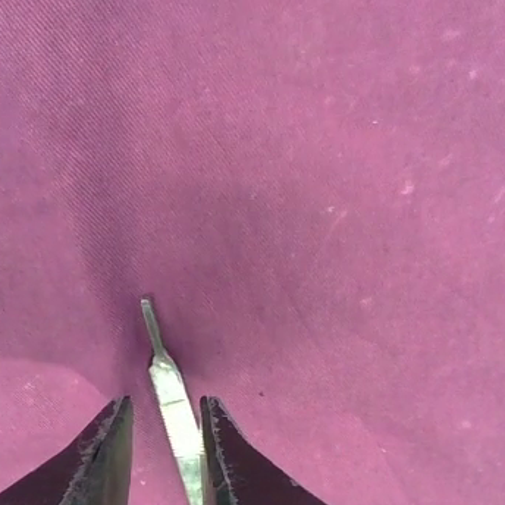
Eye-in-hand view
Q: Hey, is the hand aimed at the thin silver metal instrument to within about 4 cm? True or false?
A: True.
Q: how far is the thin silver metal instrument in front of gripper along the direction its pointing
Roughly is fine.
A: Looks like 1 cm.
